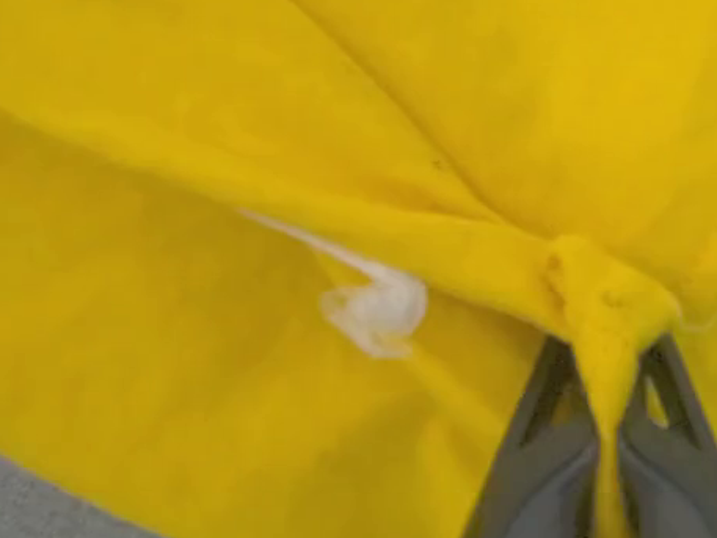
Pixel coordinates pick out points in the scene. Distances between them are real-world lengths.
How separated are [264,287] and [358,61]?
0.110 ft

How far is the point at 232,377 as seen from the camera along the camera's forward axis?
0.117 metres

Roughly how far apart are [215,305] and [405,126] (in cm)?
3.6

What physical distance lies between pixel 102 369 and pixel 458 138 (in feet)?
0.189

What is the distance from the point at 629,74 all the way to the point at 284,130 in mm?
46

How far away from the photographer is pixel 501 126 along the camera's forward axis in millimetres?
105

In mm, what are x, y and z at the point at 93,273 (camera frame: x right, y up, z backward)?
(-34, 0, -121)

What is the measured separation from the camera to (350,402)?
11.4cm

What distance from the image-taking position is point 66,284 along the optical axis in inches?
4.78

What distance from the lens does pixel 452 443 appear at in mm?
110

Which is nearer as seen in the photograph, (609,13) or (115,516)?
(609,13)

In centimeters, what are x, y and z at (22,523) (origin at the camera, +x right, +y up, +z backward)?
(-4.6, -3.6, -13.0)

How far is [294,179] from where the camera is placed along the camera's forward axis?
11.0 cm

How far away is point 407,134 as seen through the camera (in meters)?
0.107

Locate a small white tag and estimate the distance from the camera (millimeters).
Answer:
[375,308], 109 millimeters

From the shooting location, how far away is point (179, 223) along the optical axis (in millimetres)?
117
